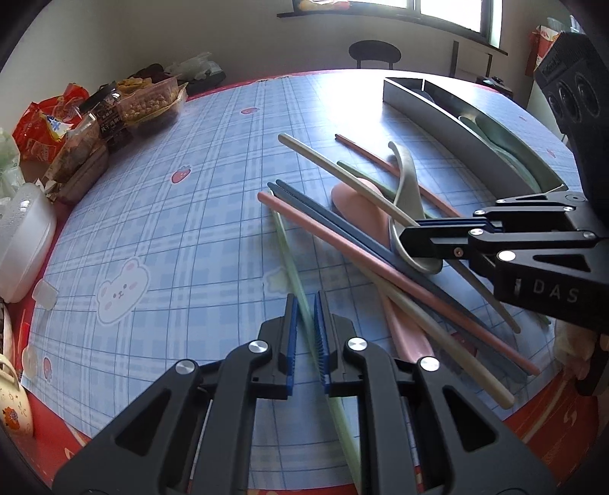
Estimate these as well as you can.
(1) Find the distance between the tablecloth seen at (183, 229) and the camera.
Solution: about 175 mm
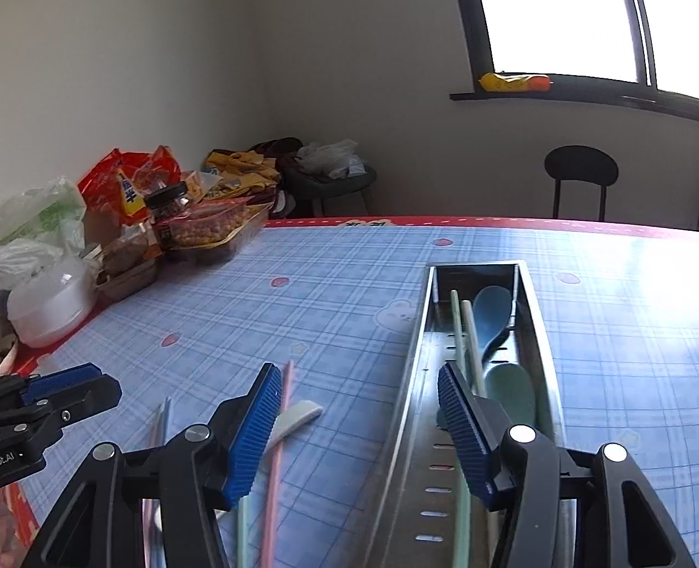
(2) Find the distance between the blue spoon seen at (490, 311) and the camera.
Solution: about 277 mm
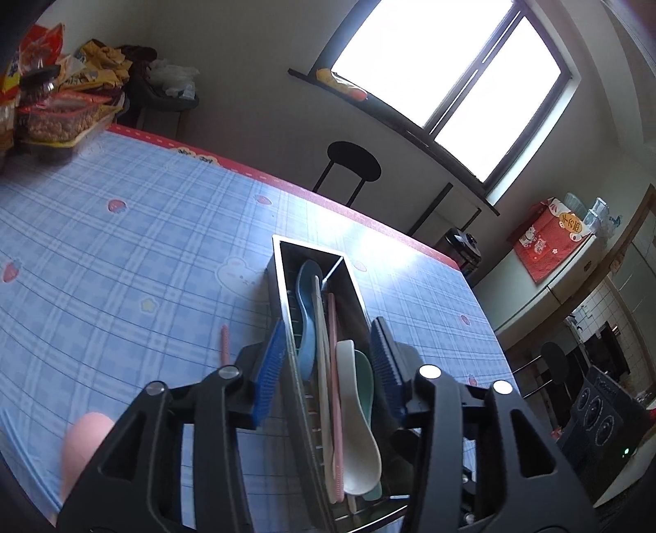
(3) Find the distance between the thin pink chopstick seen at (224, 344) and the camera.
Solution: about 192 mm
